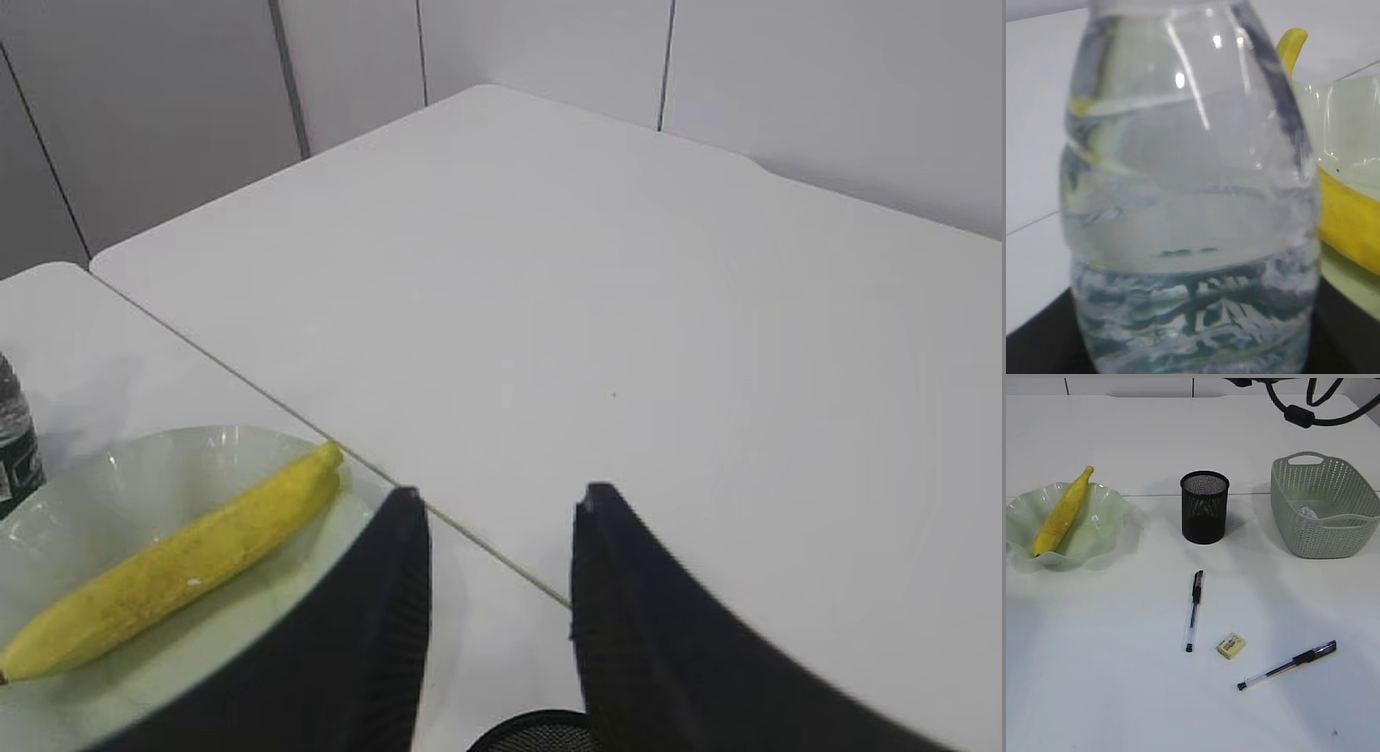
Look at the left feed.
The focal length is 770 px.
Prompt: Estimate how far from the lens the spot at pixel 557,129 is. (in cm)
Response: Somewhere near 97.5 centimeters.

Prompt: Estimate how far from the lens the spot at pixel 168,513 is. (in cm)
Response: Somewhere near 46.9 centimeters.

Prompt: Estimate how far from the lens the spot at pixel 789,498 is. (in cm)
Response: Somewhere near 49.8 centimeters.

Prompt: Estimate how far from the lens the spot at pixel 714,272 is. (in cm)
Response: Somewhere near 70.7 centimeters.

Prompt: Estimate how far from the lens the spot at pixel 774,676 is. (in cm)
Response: Somewhere near 7.0 centimeters.

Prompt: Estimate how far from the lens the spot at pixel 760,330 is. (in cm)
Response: Somewhere near 63.7 centimeters.

